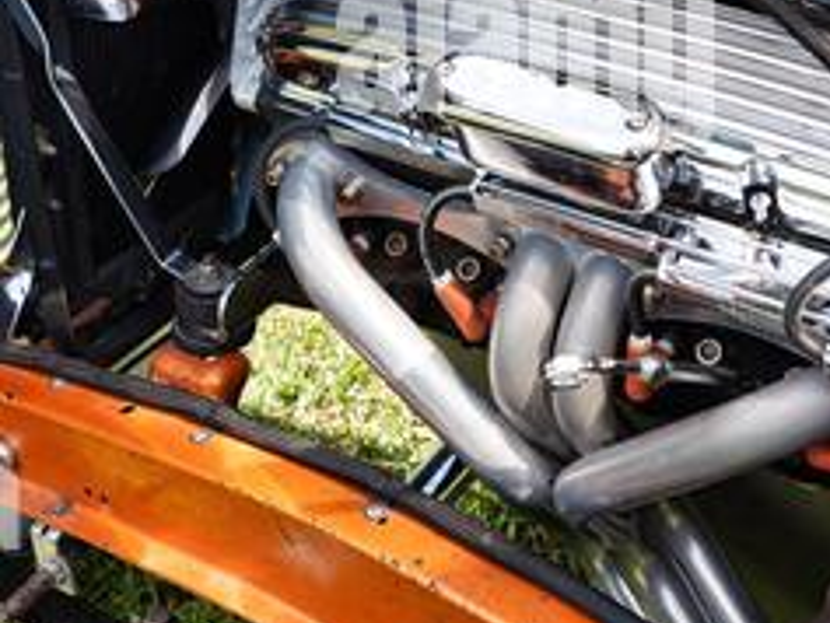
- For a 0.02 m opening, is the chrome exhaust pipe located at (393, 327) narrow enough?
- No
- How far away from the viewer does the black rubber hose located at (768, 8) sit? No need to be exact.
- 1.5 m
